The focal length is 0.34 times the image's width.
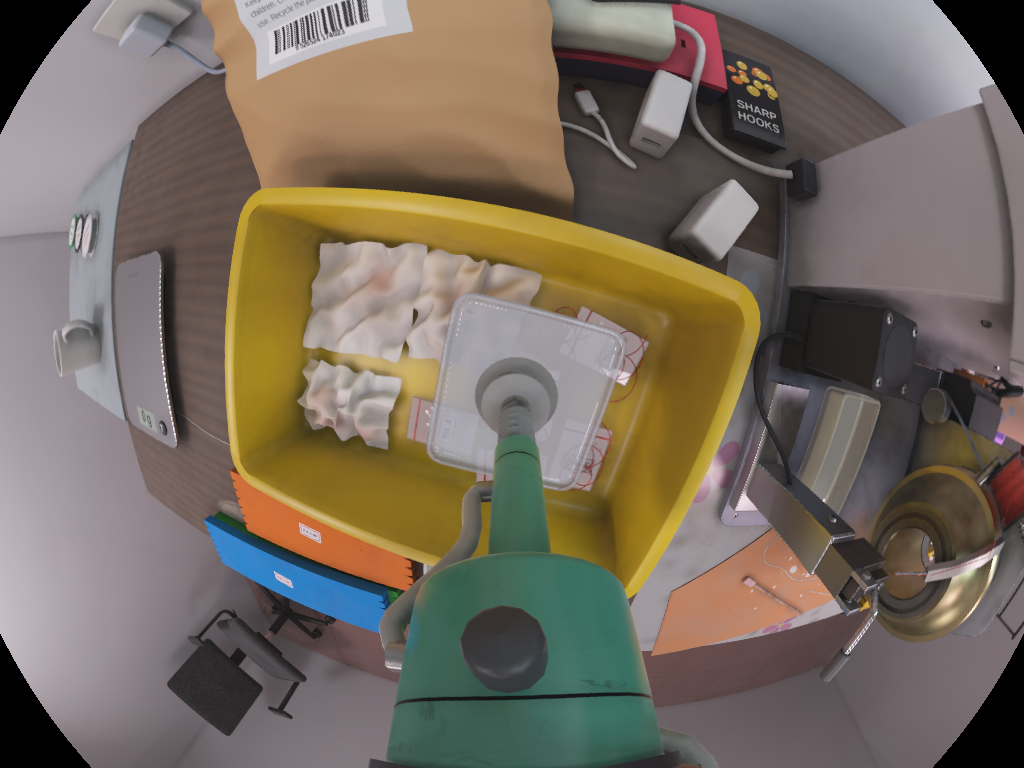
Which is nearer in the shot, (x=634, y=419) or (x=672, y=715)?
(x=634, y=419)

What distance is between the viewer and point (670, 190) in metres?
0.168

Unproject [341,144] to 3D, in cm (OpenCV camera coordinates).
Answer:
(-9.2, -12.9, 13.7)

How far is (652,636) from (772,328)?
30.0 cm

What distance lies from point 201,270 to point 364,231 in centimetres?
20.7

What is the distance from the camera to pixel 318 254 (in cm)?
19.2

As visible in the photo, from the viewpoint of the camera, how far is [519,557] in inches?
2.37

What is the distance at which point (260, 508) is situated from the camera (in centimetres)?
25.3

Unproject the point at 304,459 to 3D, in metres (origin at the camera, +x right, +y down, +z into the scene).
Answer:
(-0.141, 0.051, 0.200)

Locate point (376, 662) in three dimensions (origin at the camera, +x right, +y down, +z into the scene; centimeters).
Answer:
(-84.3, 173.2, 152.2)

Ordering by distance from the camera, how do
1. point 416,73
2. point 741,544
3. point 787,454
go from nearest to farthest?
1. point 416,73
2. point 787,454
3. point 741,544

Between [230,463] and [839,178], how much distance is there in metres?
0.525

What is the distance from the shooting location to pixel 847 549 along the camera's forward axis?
3.73 inches

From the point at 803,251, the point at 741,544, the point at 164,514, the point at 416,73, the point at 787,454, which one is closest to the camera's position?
the point at 416,73

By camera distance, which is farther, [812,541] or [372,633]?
[372,633]

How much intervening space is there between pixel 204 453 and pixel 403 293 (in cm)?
31.0

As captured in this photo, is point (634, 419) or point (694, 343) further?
point (634, 419)

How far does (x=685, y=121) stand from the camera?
0.504 feet

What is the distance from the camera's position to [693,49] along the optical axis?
4.59 inches

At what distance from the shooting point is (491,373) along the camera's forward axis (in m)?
0.179

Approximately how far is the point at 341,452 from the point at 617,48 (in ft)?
1.012

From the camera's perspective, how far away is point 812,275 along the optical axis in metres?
0.137

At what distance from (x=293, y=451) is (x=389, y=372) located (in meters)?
0.092
